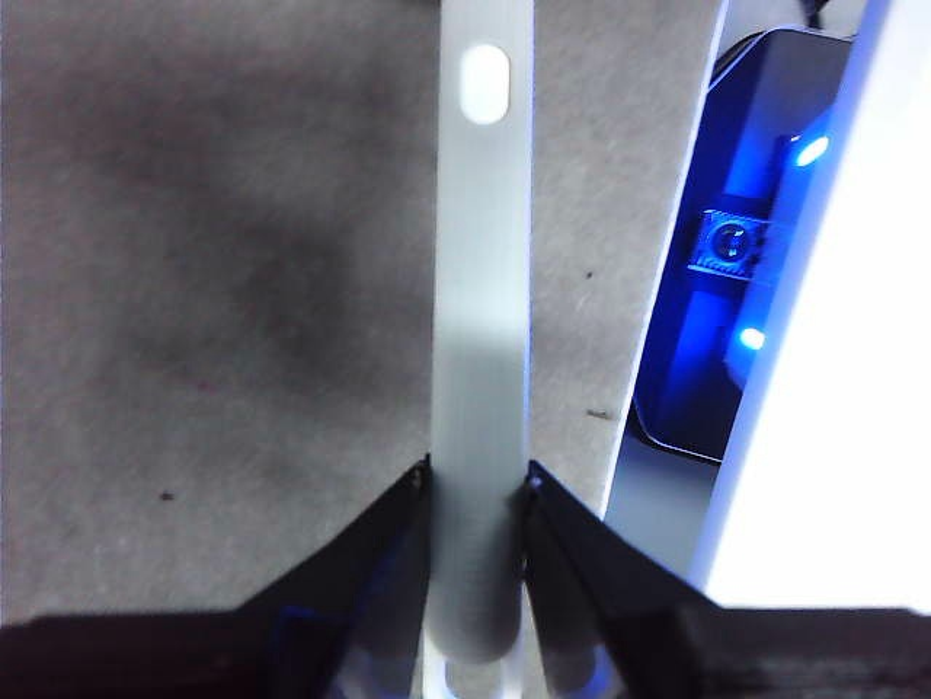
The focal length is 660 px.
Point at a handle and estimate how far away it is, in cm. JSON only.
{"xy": [480, 291], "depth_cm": 11.7}
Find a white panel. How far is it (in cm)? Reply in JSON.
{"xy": [829, 439], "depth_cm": 21.7}
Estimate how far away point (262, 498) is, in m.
0.241
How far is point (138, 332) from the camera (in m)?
0.240
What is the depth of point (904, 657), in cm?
5.3
